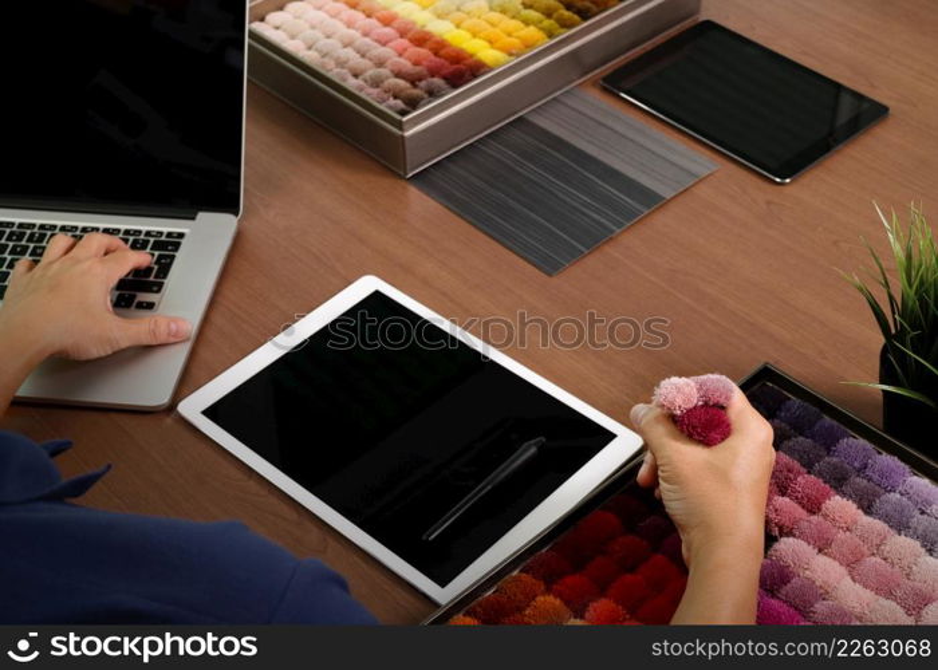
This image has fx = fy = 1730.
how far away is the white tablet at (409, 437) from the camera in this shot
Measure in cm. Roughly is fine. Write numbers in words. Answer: one hundred thirty-four centimetres
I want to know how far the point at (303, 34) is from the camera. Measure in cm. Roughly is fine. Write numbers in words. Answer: one hundred sixty-five centimetres
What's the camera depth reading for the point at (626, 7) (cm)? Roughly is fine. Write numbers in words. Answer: one hundred sixty-seven centimetres
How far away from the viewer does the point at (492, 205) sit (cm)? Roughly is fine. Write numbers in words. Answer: one hundred fifty-four centimetres
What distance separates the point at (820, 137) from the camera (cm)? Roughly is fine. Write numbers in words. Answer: one hundred sixty-one centimetres
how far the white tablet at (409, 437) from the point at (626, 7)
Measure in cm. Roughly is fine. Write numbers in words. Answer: fifty-five centimetres
